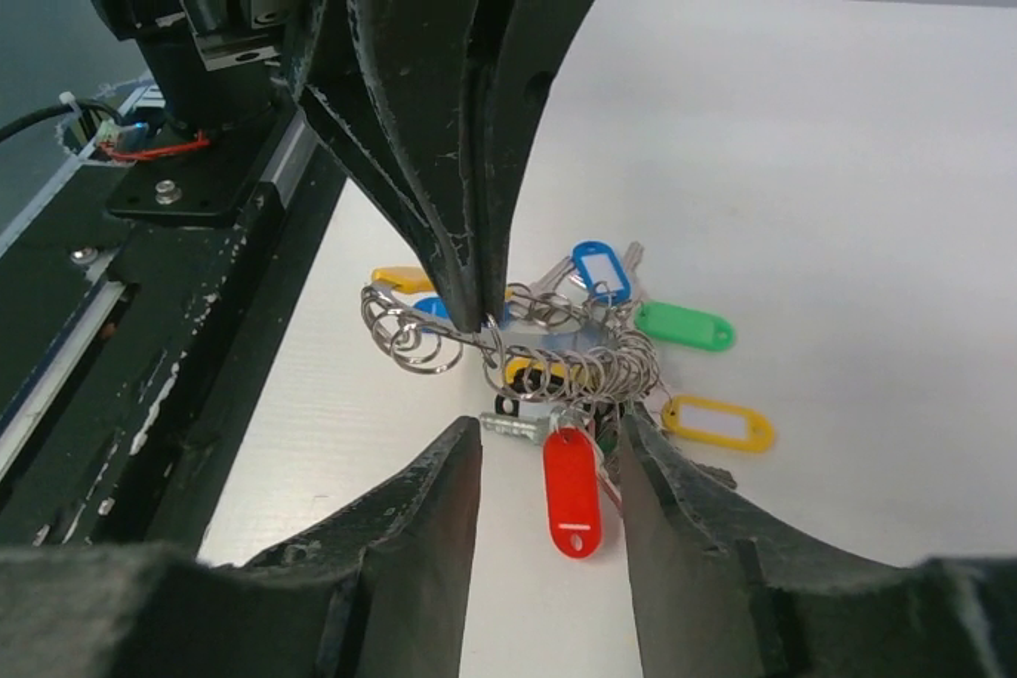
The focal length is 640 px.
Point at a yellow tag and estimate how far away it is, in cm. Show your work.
Location: (715, 422)
Edges: (664, 410), (775, 437)
Span in the image = sqrt((775 - 664)^2 + (437 - 410)^2) = 114 px
True span: about 4.9 cm
Distance from the camera = focal length * true span / span in the image = 640 * 4.9 / 114 = 27.5 cm
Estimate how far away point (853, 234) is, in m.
0.362
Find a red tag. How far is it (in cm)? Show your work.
Location: (576, 529)
Edges: (566, 428), (578, 556)
Span in the image = sqrt((578 - 566)^2 + (556 - 428)^2) = 129 px
True span: about 4.8 cm
Distance from the camera = focal length * true span / span in the image = 640 * 4.8 / 129 = 23.8 cm
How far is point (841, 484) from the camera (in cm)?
26.4
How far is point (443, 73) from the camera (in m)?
0.119
